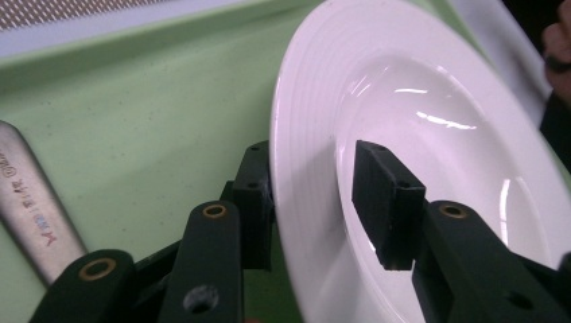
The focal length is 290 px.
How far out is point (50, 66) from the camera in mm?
87

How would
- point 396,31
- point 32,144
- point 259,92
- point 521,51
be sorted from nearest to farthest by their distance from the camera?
point 32,144
point 259,92
point 396,31
point 521,51

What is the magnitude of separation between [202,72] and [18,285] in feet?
0.29

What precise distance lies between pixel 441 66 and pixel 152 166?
169 mm

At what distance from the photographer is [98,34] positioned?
0.352 feet

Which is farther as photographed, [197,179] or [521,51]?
[521,51]

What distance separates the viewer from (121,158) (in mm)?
95

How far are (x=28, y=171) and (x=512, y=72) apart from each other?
43.4 centimetres

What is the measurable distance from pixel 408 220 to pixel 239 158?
0.07 metres

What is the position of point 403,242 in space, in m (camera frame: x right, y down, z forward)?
(0.030, 0.021, 0.075)

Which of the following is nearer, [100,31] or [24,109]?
[24,109]

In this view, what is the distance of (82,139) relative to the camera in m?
0.09

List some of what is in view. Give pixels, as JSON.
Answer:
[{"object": "plate", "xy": [432, 101]}]

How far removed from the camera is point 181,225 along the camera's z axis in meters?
0.10

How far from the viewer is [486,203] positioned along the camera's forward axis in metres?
0.17

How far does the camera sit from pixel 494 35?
34.7cm

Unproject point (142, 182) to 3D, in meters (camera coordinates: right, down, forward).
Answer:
(-0.047, 0.007, 0.096)

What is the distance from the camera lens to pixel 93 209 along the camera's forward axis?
0.284 ft
